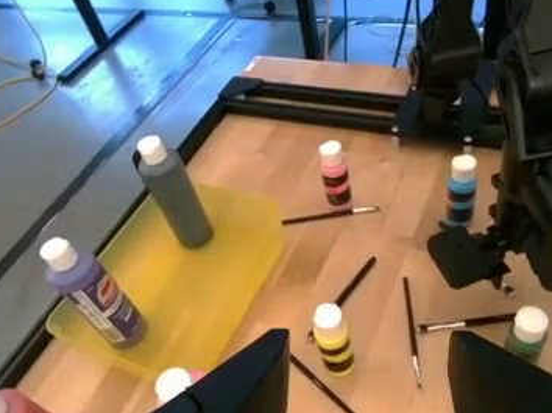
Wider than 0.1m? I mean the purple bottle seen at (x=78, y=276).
Nope

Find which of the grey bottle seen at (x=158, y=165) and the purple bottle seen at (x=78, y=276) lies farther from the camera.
The grey bottle is the more distant one.

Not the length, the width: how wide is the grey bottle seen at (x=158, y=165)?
0.047m, roughly.

